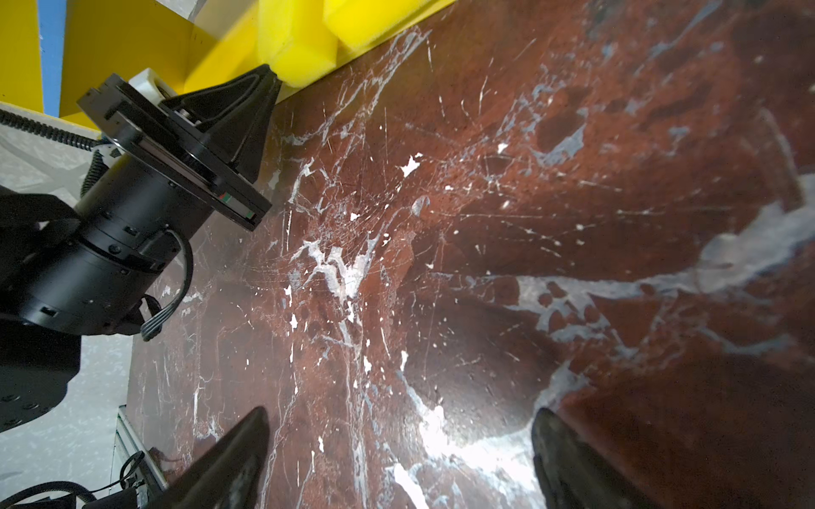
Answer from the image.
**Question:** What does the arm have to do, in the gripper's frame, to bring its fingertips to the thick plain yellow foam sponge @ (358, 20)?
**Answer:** 1.9 centimeters left; 12.6 centimeters up; 13.7 centimeters forward

